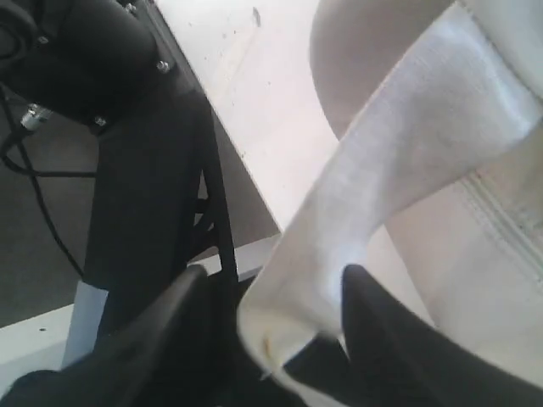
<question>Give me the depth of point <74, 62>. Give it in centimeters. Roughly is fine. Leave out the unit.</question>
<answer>31</answer>
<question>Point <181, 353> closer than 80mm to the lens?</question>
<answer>No</answer>
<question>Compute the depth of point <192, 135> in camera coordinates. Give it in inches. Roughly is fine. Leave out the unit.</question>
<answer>14</answer>
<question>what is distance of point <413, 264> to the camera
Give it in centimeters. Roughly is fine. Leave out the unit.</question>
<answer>24</answer>
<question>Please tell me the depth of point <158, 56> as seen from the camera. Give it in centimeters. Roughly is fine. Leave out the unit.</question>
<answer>36</answer>
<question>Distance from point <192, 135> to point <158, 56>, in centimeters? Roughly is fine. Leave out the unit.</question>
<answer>7</answer>
